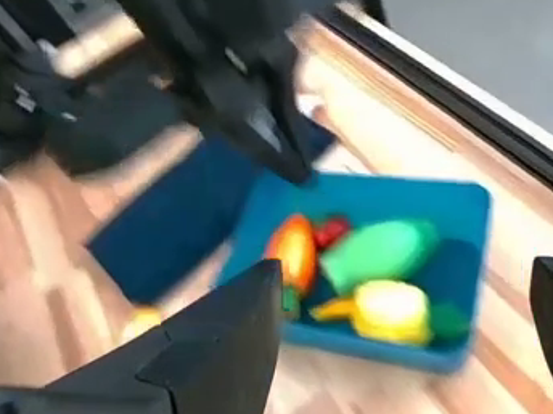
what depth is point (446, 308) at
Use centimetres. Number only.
35.4
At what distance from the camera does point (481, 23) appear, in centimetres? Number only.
177.5
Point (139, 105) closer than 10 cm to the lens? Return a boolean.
False
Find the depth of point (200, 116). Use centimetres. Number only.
28.8
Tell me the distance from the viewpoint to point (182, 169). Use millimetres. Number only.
550
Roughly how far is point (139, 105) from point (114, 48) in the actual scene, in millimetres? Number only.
511
